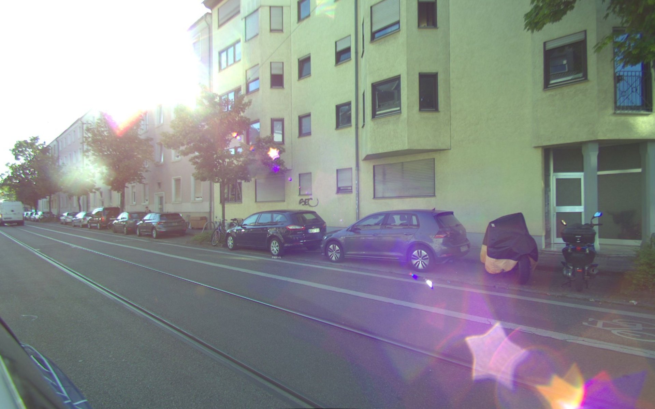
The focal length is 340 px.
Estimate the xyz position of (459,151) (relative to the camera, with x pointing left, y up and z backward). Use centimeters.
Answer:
(-441, 162, -1098)

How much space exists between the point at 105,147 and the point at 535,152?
2794cm

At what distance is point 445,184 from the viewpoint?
11294 millimetres

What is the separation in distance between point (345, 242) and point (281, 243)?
8.18ft

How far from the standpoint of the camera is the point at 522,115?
9.73 m

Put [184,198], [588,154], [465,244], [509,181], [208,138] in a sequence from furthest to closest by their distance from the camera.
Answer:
[184,198]
[208,138]
[509,181]
[588,154]
[465,244]

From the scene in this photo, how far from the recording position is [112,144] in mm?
25257

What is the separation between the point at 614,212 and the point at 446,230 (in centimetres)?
639

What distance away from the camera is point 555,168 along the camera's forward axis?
425 inches

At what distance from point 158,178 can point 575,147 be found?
2785 cm

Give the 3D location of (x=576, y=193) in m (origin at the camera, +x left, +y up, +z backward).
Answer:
(-8.03, 0.31, -10.77)

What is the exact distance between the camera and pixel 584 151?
8.84 meters

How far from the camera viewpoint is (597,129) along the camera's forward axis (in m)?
8.38

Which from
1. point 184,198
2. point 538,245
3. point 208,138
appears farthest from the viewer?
point 184,198

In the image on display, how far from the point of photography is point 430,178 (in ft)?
38.4

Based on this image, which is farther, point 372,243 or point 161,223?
point 161,223

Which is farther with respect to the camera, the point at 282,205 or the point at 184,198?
the point at 184,198

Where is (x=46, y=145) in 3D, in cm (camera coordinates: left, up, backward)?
(4887, 1006, -6031)

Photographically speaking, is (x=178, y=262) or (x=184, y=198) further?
(x=184, y=198)

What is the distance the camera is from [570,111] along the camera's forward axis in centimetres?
879

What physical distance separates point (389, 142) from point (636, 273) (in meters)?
7.14

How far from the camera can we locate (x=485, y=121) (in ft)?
34.2

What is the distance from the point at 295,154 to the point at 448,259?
404 inches
